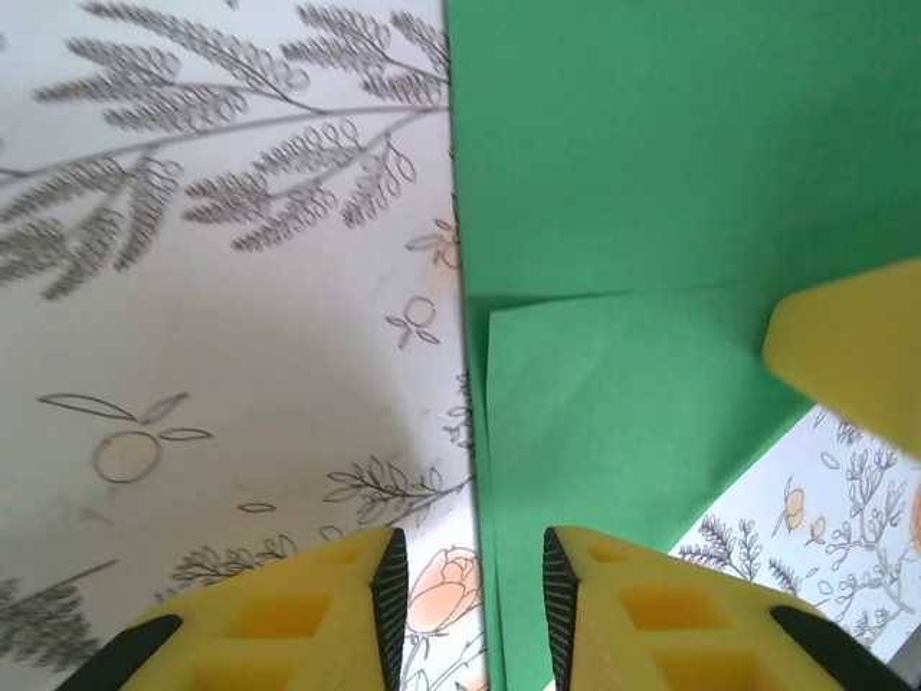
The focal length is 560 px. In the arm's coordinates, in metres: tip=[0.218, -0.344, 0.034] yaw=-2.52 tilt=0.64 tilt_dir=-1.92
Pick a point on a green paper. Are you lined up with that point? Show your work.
Green paper: pixel (631, 403)
Where the gripper would land if it went straight down: (424, 513)
Error right in the picture ~ 0.049 m
Error up in the picture ~ 0.017 m
Picture right, in the arm's axes = (cos(yaw), sin(yaw)) = (cos(-2.52), sin(-2.52)) = (-0.813, -0.582)
Picture up, in the arm's axes = (-sin(yaw), cos(yaw)) = (0.582, -0.813)
Move = error right * picture right + error up * picture up = 0.049 * (-0.813, -0.582) + 0.017 * (0.582, -0.813) = (-0.030, -0.042) m
Goal = tip + move = (0.218, -0.344) + (-0.030, -0.042) = (0.188, -0.386) m
Distance to move = sqrt((-0.030)**2 + (-0.042)**2) = 0.052 m
Lined up (within 0.02 m)? 0.052 >= 0.02, so no
